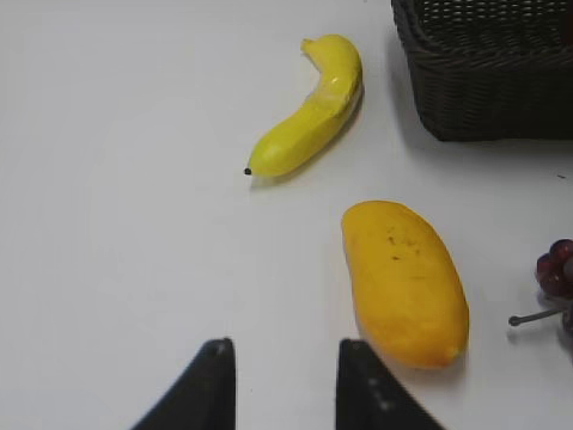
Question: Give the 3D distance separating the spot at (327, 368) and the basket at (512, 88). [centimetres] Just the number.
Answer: 22.7

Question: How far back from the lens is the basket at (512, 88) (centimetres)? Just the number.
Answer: 40.8

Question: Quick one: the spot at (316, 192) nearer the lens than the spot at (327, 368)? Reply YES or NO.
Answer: NO

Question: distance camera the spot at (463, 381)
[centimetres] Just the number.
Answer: 34.5

